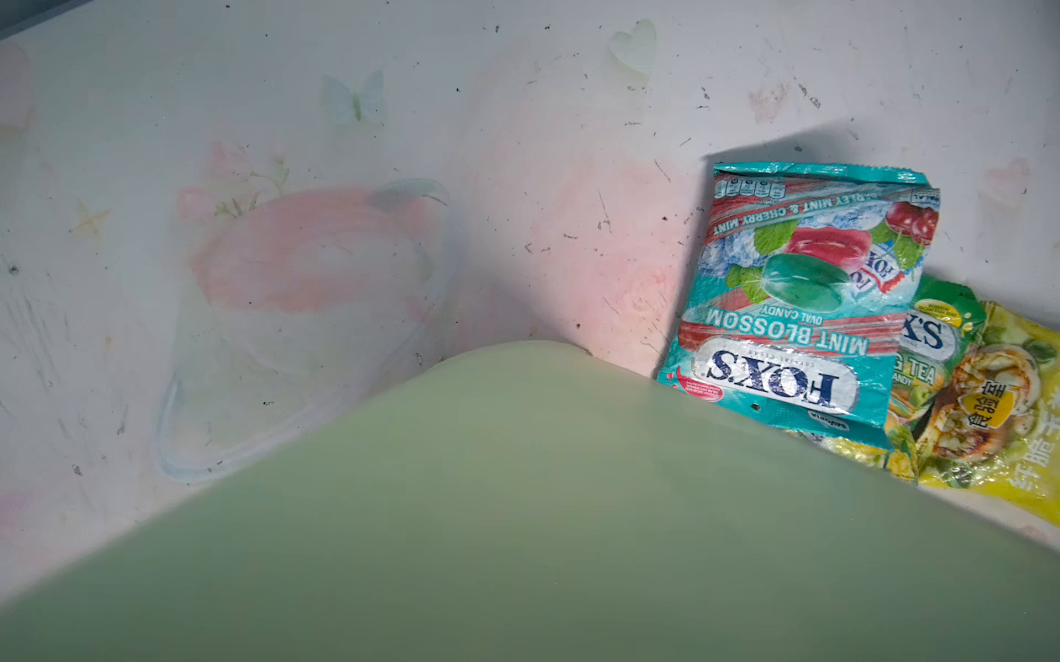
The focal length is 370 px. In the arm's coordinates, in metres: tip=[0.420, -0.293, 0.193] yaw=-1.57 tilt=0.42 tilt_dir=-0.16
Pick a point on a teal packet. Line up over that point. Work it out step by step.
Teal packet: pixel (819, 233)
Where the gripper would land: (502, 413)
Gap right in the image: about 0.187 m
Gap up in the image: about 0.110 m
Image right, in the arm's axes = (cos(yaw), sin(yaw)) = (cos(-1.57), sin(-1.57)) = (0.001, -1.000)
Image up, in the arm's axes = (-sin(yaw), cos(yaw)) = (1.000, 0.001)
Move = gap right * image right + gap up * image up = 0.187 * (0.001, -1.000) + 0.110 * (1.000, 0.001) = (0.110, -0.187) m
Target = tip + move = (0.420, -0.293) + (0.110, -0.187) = (0.530, -0.480) m
Distance to move = sqrt(0.110^2 + (-0.187)^2) = 0.217 m
Lined up to begin with (within 0.02 m)? 0.217 >= 0.02, so no
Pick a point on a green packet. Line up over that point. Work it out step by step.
Green packet: pixel (947, 313)
Where the gripper would land: (502, 413)
Gap right in the image: about 0.307 m
Gap up in the image: about 0.066 m
Image right, in the arm's axes = (cos(yaw), sin(yaw)) = (cos(-1.57), sin(-1.57)) = (0.001, -1.000)
Image up, in the arm's axes = (-sin(yaw), cos(yaw)) = (1.000, 0.001)
Move = gap right * image right + gap up * image up = 0.307 * (0.001, -1.000) + 0.066 * (1.000, 0.001) = (0.066, -0.307) m
Target = tip + move = (0.420, -0.293) + (0.066, -0.307) = (0.486, -0.600) m
Distance to move = sqrt(0.066^2 + (-0.307)^2) = 0.314 m
Lined up to begin with (within 0.02 m)? 0.314 >= 0.02, so no
